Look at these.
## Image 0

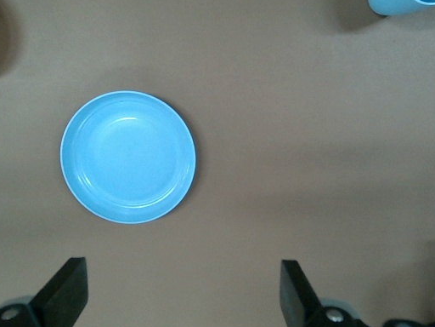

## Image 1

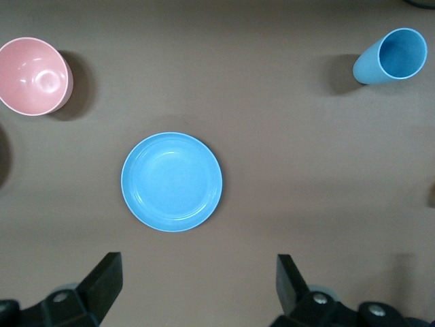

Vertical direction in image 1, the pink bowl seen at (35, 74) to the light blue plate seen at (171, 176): down.
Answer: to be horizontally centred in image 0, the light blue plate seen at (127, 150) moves right.
